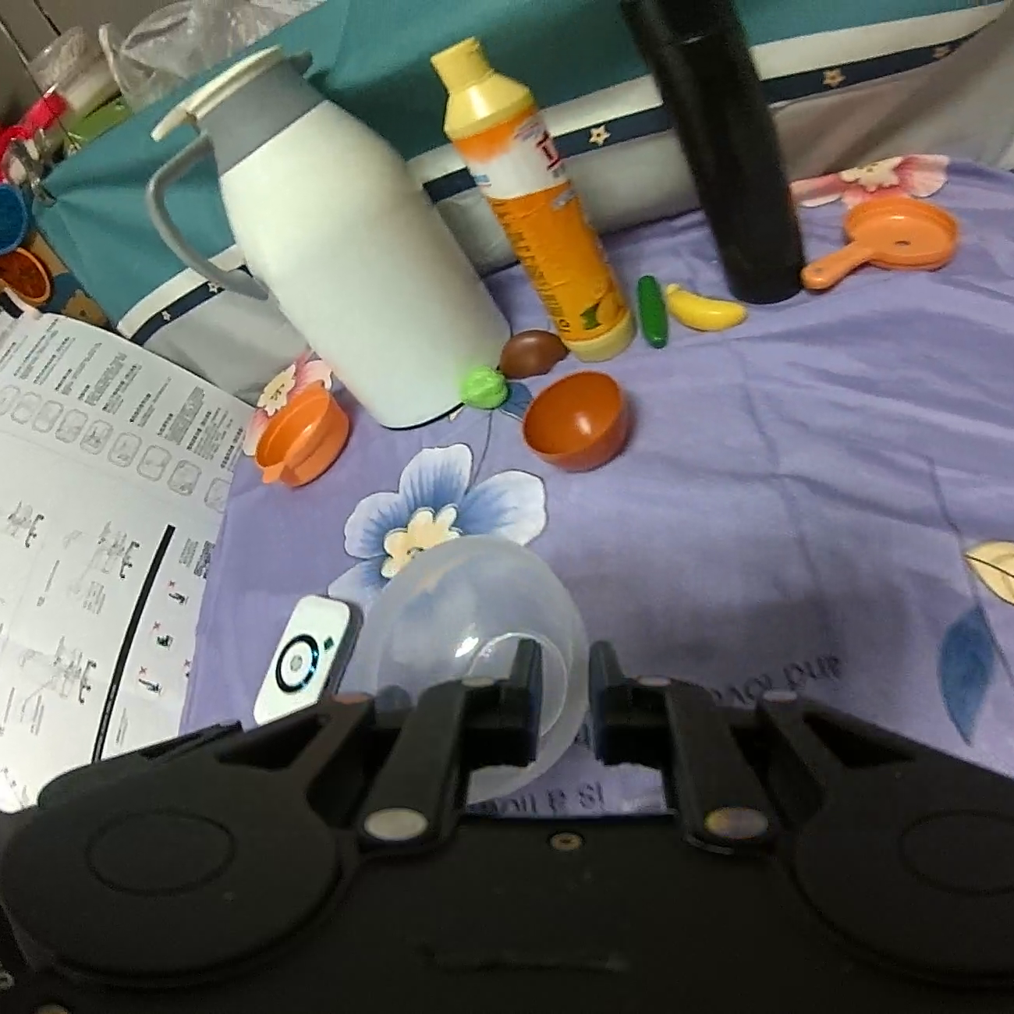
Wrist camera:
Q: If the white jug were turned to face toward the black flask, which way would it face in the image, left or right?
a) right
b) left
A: a
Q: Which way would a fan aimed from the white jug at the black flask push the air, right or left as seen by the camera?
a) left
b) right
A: b
